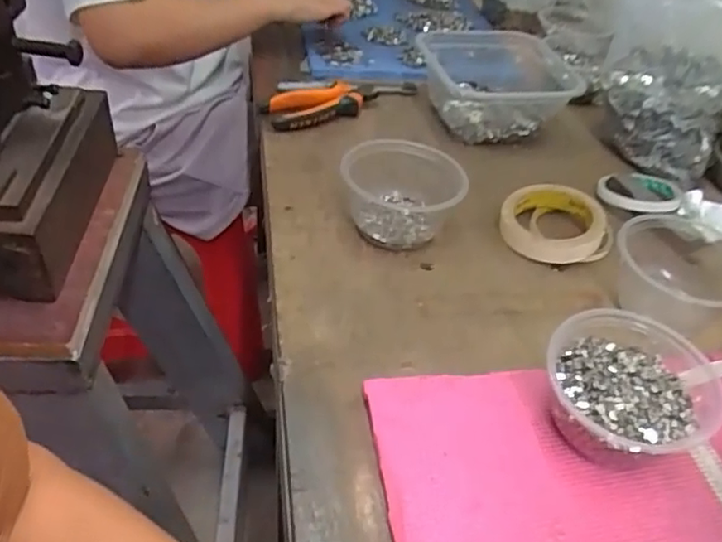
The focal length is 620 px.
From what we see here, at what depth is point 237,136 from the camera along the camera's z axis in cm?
99.6

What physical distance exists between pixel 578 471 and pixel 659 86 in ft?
1.62

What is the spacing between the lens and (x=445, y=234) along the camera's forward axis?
23.15 inches

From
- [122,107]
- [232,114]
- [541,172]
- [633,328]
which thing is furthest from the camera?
[232,114]

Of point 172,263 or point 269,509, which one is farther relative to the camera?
point 269,509

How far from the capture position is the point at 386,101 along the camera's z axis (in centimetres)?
79.2

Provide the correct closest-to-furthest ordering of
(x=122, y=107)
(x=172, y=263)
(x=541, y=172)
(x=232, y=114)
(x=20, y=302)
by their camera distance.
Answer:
(x=20, y=302) → (x=541, y=172) → (x=172, y=263) → (x=122, y=107) → (x=232, y=114)

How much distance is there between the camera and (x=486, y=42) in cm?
79.7

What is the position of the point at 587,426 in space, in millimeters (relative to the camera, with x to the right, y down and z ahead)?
(144, 98, 390)

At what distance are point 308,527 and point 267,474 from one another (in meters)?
0.76

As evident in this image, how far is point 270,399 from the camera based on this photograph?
1.24 meters

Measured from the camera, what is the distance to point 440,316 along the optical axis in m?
0.53

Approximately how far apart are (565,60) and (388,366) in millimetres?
588

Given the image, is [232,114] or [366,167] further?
[232,114]

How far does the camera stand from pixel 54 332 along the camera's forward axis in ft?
1.73

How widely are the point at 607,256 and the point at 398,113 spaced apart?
0.32 meters

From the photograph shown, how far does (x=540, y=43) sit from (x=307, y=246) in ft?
1.52

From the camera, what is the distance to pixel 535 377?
47.1 centimetres

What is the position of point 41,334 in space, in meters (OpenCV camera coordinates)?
(-0.263, 0.052, 0.524)

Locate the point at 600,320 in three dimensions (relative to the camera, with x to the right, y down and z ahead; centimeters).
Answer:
(17.3, 3.5, 44.3)

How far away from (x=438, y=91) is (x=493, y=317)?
338mm

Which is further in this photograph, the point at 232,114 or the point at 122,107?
the point at 232,114

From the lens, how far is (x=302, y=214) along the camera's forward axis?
1.997 ft
